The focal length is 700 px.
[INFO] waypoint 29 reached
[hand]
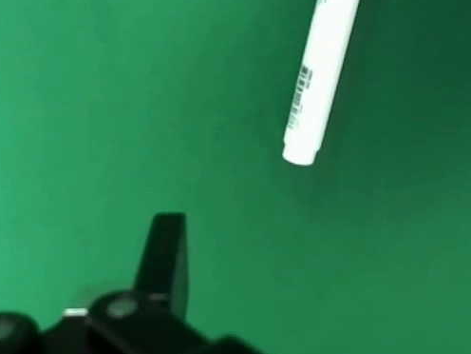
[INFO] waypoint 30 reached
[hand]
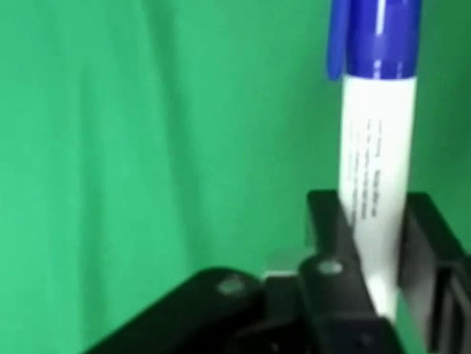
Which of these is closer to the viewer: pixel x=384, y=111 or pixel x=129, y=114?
pixel x=384, y=111

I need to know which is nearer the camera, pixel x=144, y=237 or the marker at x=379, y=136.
the marker at x=379, y=136

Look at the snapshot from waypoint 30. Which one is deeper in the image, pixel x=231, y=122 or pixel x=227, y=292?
pixel x=231, y=122

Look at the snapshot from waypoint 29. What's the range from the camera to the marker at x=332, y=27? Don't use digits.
two hundred fifty-five millimetres

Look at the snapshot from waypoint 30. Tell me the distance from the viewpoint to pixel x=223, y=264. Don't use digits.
three hundred thirteen millimetres

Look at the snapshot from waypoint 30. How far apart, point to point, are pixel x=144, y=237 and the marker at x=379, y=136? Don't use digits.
one hundred eighty-six millimetres

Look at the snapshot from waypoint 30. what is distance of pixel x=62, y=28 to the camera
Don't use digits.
two hundred eighty-six millimetres

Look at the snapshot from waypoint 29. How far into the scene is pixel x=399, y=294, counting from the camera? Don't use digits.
three hundred thirteen millimetres

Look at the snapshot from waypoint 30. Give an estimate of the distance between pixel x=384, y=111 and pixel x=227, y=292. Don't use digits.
fifty-six millimetres

